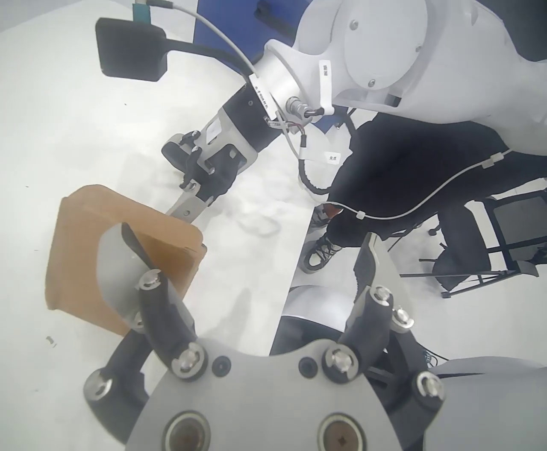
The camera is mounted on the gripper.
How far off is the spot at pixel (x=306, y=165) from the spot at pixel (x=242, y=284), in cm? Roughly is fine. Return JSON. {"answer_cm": 26}
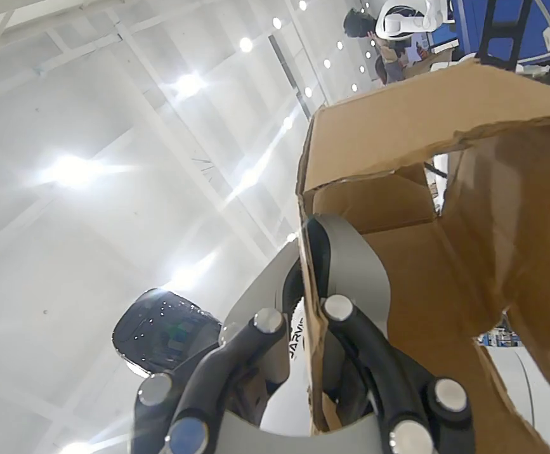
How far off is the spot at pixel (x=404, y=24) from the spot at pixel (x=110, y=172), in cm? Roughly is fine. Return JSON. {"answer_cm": 353}
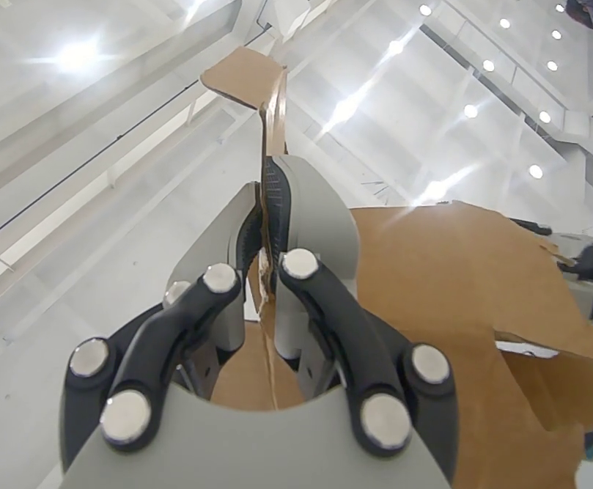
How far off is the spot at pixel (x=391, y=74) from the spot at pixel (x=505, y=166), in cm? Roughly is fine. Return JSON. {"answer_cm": 219}
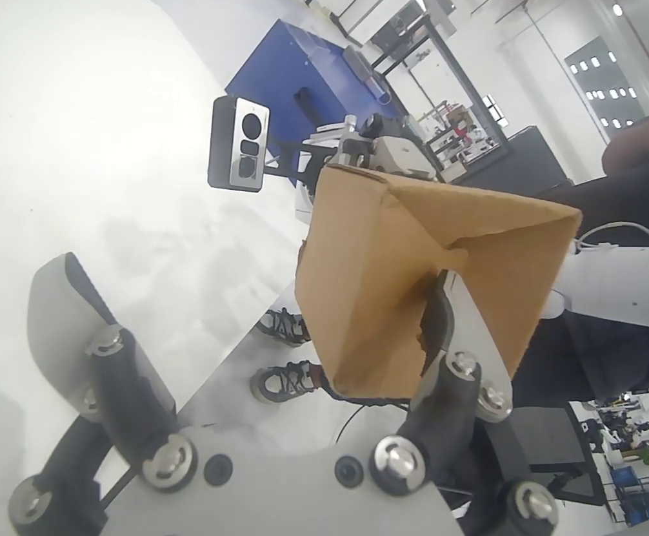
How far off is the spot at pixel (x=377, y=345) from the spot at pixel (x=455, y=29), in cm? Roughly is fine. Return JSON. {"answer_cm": 737}
